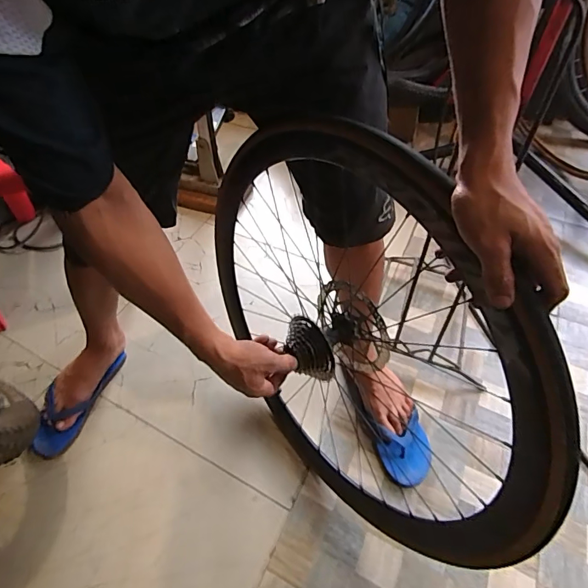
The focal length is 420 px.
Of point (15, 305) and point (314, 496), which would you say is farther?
point (15, 305)

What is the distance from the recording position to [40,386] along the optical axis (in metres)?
0.953

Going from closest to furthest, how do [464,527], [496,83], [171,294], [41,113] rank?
[41,113], [496,83], [171,294], [464,527]

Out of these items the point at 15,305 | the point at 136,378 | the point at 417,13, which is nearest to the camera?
the point at 136,378

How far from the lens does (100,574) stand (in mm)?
735

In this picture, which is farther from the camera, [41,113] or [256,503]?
[256,503]

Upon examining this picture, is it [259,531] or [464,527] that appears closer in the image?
[464,527]

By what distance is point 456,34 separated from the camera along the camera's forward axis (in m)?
0.358

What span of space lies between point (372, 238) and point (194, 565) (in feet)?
2.070

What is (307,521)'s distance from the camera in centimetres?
82.4

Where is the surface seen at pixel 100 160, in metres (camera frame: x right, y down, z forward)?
(-0.161, -0.111, 0.329)

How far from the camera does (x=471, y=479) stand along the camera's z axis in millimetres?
905

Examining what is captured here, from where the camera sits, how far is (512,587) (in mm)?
775

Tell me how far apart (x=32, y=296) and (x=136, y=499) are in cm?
66.5

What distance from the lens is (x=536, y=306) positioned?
39.5 centimetres

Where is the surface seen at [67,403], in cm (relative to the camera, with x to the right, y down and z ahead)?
(-48.7, 23.2, 89.3)

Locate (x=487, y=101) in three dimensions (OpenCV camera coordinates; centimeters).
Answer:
(15.9, -16.1, 35.1)

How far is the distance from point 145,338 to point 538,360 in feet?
2.904

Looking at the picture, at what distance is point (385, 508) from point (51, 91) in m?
0.711

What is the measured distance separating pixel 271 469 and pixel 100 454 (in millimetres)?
355

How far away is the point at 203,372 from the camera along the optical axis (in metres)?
0.996

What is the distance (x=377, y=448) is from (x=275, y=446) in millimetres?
202

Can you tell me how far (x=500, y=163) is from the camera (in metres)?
0.362
